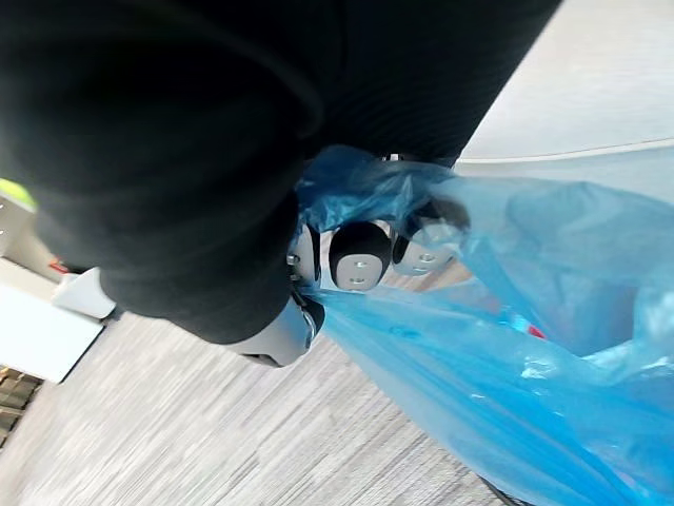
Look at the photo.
The estimated depth of the surface at (362, 482) from the camera is 24.5 inches.
The surface at (317, 275) has a depth from the camera of 4.5 inches.
Of the surface at (204, 441) and the surface at (363, 485), the one farther from the camera is the surface at (204, 441).
